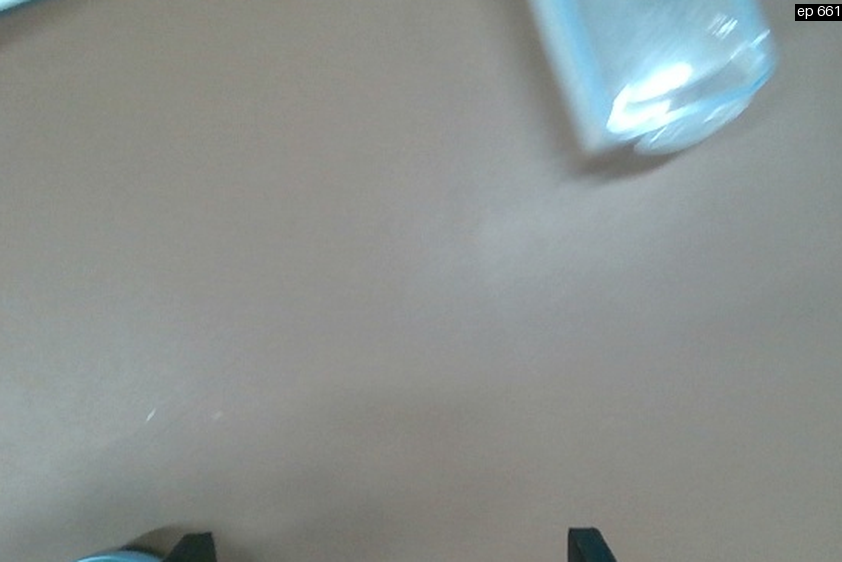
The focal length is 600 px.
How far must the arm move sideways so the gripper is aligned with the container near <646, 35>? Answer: 17.2 cm to the right
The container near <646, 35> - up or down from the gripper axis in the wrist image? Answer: up
